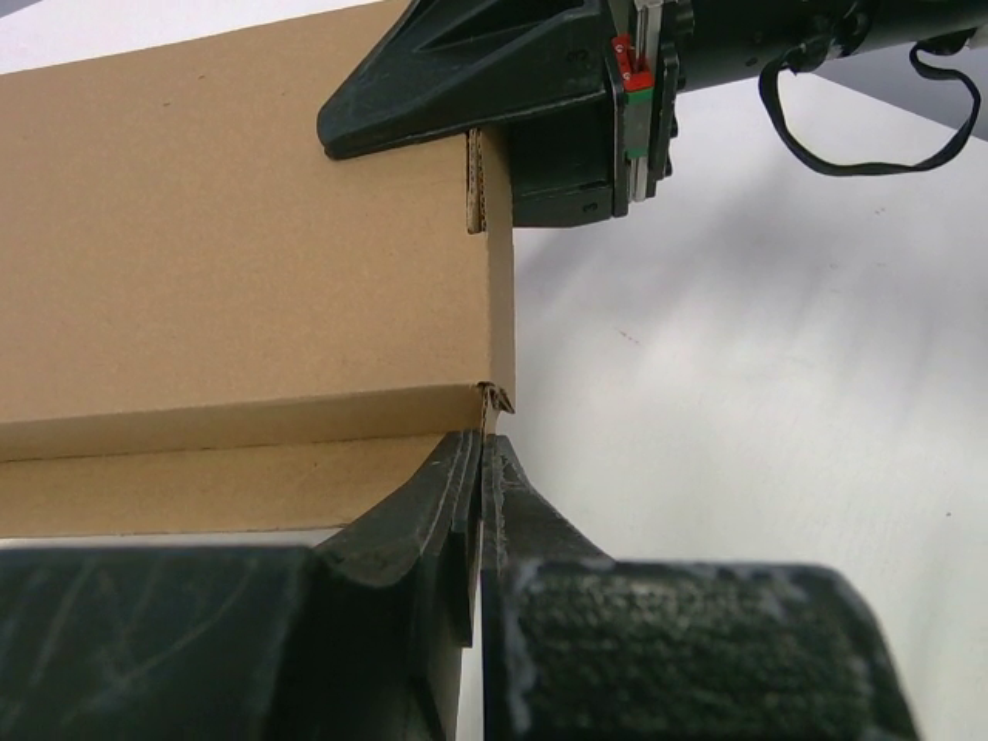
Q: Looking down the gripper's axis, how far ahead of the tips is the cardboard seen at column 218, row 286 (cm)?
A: 4.3
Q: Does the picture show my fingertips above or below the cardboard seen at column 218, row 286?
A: below
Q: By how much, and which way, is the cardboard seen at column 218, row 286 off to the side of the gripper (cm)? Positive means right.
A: -7.5
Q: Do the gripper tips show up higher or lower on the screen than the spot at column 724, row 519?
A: higher
